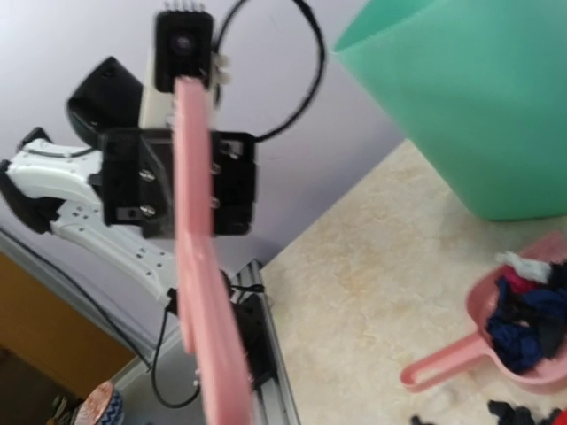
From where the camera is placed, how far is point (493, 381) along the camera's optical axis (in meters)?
0.358

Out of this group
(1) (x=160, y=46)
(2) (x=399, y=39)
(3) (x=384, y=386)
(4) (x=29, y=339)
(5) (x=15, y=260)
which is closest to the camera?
(1) (x=160, y=46)

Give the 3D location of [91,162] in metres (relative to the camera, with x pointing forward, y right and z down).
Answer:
(0.439, -0.191, -0.051)

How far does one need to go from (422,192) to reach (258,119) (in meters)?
0.312

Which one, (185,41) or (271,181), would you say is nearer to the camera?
(185,41)

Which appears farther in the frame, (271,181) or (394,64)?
(271,181)

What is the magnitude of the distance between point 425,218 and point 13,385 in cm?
442.5

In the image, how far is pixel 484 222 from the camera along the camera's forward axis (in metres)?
0.499

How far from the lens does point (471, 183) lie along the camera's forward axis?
0.453 metres

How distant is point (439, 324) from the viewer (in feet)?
1.465

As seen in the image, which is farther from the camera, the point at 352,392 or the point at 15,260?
the point at 15,260

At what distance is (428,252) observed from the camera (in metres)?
0.535

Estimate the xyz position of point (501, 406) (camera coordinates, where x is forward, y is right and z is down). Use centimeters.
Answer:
(32.6, 18.0, 15.7)

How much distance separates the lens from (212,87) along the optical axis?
275mm

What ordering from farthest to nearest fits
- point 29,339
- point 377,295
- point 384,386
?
point 29,339 > point 377,295 > point 384,386

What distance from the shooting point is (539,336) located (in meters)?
0.334

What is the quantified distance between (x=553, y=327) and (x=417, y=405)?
146 mm

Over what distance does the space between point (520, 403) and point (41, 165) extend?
0.529 m

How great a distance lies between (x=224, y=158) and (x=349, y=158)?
1.857 ft

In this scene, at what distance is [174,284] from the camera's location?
0.581 metres

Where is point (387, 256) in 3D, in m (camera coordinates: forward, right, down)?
(0.589, 0.144, 0.058)

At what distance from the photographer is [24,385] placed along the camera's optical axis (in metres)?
3.585

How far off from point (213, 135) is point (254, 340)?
445 millimetres
